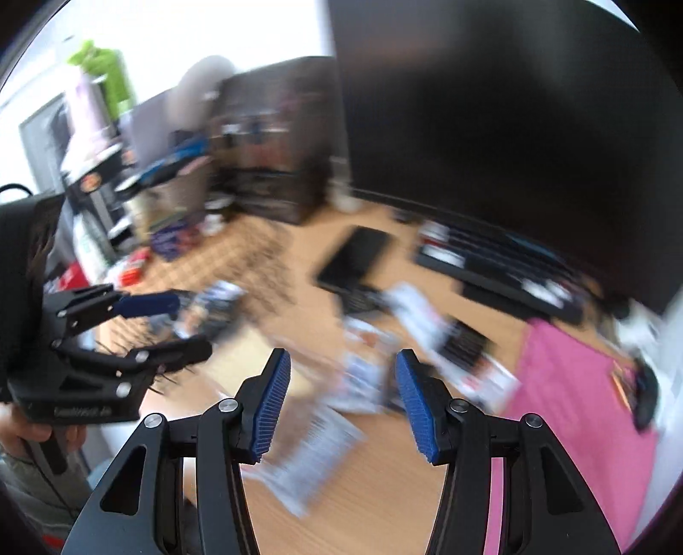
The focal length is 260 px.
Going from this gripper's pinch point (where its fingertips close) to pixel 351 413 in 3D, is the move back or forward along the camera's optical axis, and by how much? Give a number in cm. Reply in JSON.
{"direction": "forward", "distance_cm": 12.9}

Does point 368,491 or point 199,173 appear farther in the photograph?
point 199,173

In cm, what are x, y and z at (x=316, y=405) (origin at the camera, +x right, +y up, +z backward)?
(-2.5, -12.9, -26.7)

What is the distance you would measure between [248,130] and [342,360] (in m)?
0.42

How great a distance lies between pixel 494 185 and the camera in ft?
0.79

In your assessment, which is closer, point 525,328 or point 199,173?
point 525,328

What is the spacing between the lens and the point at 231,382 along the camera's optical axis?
0.826ft

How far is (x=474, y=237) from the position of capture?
38.7 centimetres

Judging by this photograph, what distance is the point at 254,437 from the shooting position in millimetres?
65

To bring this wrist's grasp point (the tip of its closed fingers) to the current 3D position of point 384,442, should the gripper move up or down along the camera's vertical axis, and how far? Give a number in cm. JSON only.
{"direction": "down", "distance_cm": 12.1}

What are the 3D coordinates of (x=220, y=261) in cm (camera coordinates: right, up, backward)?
(-22.7, 4.9, -46.3)

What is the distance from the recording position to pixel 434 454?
6.1cm

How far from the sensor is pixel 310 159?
1.481 feet

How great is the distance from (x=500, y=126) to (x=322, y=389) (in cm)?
34.2

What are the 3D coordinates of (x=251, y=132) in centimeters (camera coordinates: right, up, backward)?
(-15.9, 28.0, -39.8)

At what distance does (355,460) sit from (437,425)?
20.3 centimetres

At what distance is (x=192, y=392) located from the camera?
0.937ft

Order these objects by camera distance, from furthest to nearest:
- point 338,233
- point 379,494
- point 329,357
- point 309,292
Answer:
1. point 338,233
2. point 309,292
3. point 329,357
4. point 379,494

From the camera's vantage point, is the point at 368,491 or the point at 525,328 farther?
the point at 525,328

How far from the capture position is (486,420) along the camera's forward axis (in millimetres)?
64

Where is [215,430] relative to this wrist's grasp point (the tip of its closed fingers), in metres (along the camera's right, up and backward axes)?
(-0.037, -0.005, 0.068)

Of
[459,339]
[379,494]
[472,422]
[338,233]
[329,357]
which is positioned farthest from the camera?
[338,233]

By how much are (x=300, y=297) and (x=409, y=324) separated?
160 millimetres

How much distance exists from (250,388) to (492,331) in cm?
32.0

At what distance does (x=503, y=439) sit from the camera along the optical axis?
6.0 cm

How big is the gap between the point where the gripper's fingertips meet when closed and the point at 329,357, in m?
0.19

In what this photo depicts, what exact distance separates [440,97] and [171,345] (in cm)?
31.6
